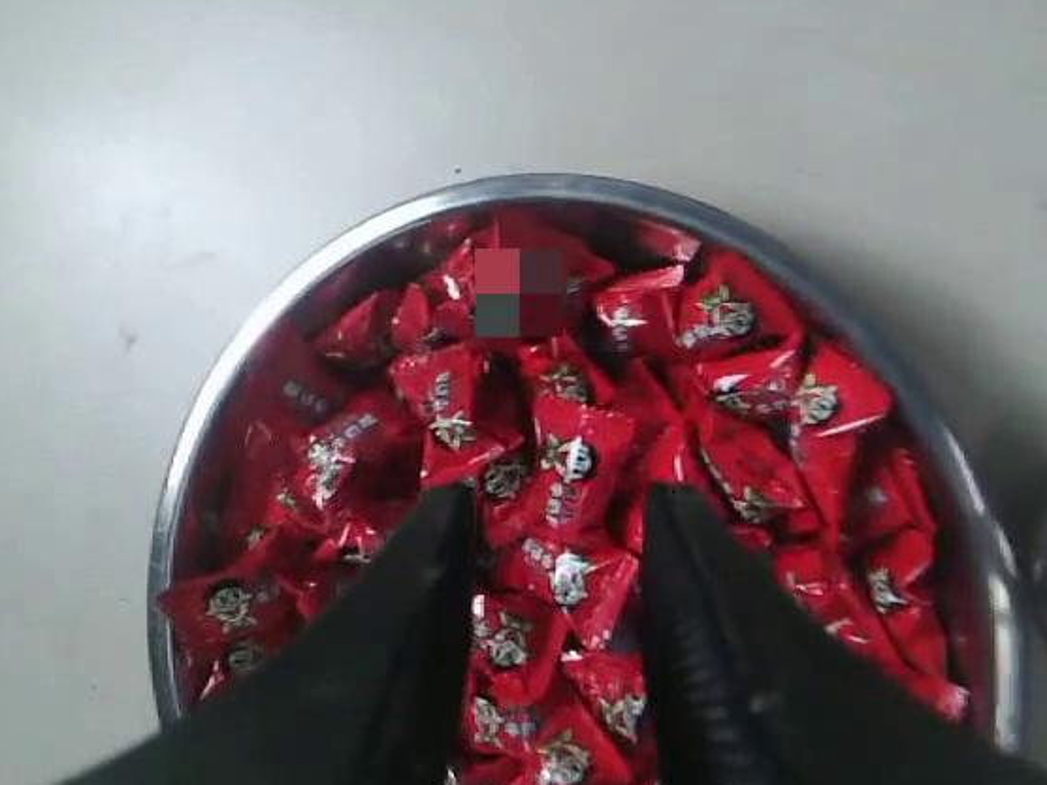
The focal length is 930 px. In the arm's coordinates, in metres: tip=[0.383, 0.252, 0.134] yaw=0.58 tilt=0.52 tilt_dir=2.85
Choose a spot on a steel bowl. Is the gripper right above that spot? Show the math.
Steel bowl: pixel (360, 262)
Where the gripper would land: (728, 443)
Error right in the picture ≈ -0.108 m
Error up in the picture ≈ 0.048 m
Picture right, in the arm's axes = (cos(yaw), sin(yaw)) = (cos(0.58), sin(0.58)) = (0.836, 0.548)
Picture up, in the arm's axes = (-sin(yaw), cos(yaw)) = (-0.548, 0.836)
Move = error right × picture right + error up × picture up = -0.108 × (0.836, 0.548) + 0.048 × (-0.548, 0.836) = (-0.117, -0.019) m
Goal = tip + move = (0.383, 0.252) + (-0.117, -0.019) = (0.266, 0.233) m
Distance to move = √((-0.117)² + (-0.019)²) = 0.119 m
Lined up (within 0.02 m)? 0.119 ≥ 0.02, so no
